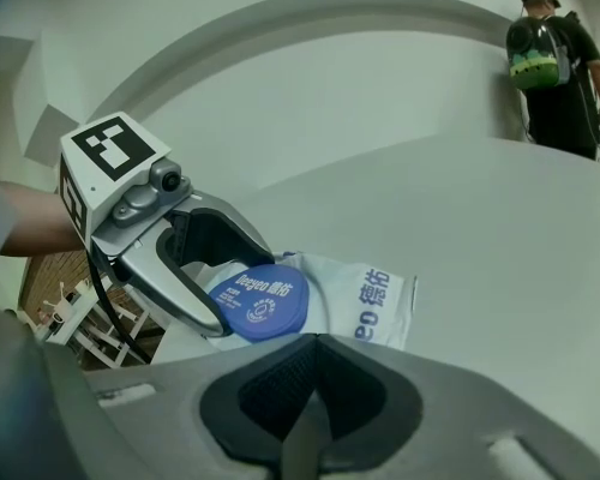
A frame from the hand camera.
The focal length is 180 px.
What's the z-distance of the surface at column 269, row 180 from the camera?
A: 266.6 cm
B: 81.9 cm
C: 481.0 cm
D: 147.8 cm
B
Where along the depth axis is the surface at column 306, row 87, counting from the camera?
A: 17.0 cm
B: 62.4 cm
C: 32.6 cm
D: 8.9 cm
B
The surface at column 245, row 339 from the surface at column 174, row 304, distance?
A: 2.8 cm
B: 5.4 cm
B
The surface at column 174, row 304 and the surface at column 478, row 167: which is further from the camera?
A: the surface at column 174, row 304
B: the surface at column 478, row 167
B
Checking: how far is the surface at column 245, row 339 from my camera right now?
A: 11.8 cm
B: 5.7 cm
A
